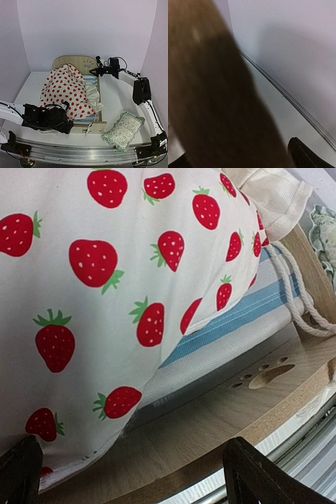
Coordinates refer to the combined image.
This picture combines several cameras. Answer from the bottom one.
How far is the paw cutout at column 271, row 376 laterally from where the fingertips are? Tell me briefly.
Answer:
0.092 m right, roughly.
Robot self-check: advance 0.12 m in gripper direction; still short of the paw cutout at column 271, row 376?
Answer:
no
